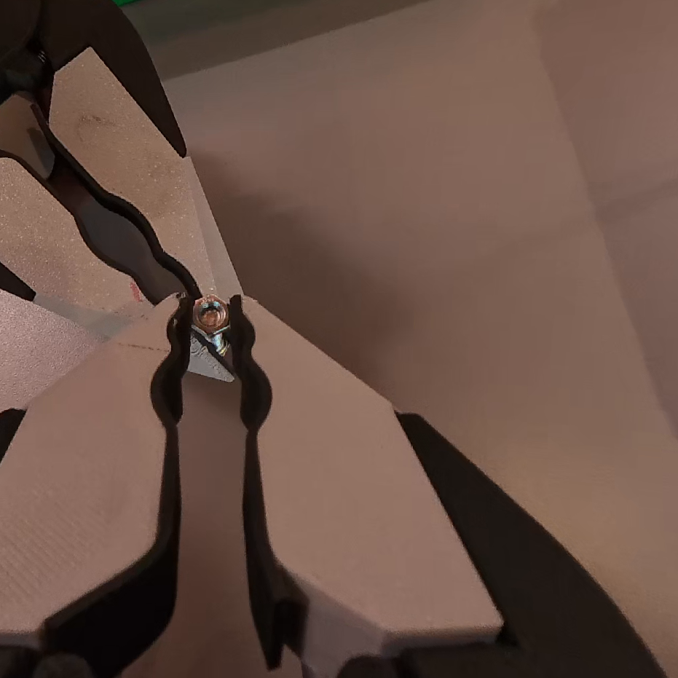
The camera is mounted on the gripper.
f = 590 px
> Order the spot at [396, 527] and the spot at [669, 237] by distance to the camera: which is closest?
The spot at [396, 527].
> Order the spot at [232, 458] and the spot at [146, 132] by distance to the camera: which is closest?
The spot at [146, 132].
> Order the spot at [553, 664] and the spot at [85, 110] by distance to the camera: which is closest?
The spot at [553, 664].
> What distance is the spot at [456, 460] from the camera at?
About 3.6 inches.
> Not the pixel distance, the real one: how far is the spot at [146, 132] from the spot at [553, 664]?
About 6.1 inches.
> What is the true 3D distance from the spot at [669, 237] to the spot at [232, 458]?
About 8.9 inches.
